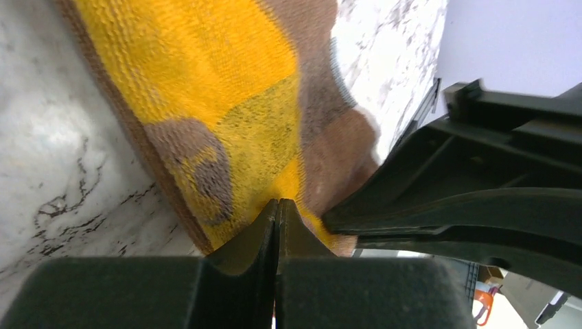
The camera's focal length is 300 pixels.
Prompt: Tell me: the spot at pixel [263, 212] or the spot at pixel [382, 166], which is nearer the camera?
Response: spot at pixel [263, 212]

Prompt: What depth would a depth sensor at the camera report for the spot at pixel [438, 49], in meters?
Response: 0.611

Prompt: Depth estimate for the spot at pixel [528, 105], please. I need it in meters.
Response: 0.124

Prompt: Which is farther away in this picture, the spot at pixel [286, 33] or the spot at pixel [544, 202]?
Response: spot at pixel [286, 33]

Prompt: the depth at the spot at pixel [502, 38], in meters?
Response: 0.588

